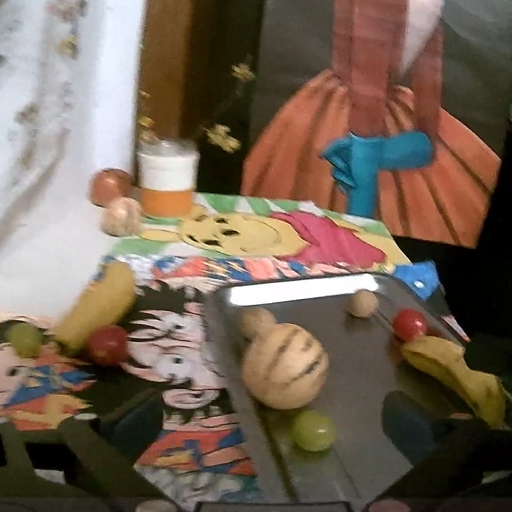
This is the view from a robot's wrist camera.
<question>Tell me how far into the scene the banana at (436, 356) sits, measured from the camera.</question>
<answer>28.2 centimeters</answer>
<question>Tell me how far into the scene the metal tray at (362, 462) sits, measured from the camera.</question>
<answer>22.3 centimeters</answer>
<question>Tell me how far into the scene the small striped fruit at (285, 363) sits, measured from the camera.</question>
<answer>23.4 centimeters</answer>
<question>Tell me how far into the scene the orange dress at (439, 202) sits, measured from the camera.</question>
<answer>87.5 centimeters</answer>
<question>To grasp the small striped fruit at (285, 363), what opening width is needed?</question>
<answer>5.3 centimeters</answer>
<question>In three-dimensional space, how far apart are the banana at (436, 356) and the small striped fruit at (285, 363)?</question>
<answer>12.7 centimeters</answer>
